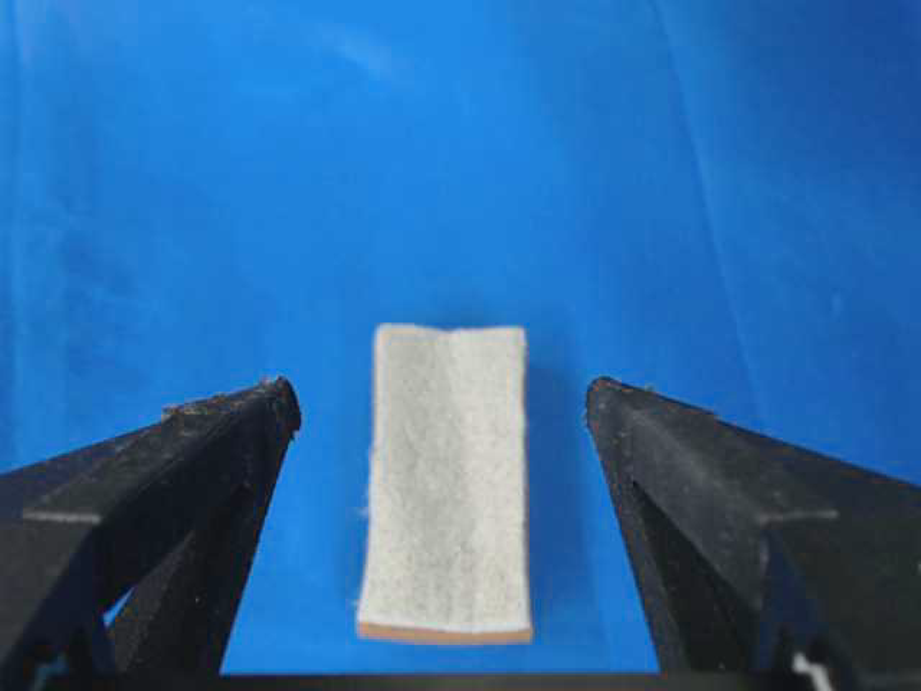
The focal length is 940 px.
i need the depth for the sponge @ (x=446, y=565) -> 0.311 m
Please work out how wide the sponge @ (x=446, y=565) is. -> 0.054 m
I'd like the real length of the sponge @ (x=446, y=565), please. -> 0.111 m
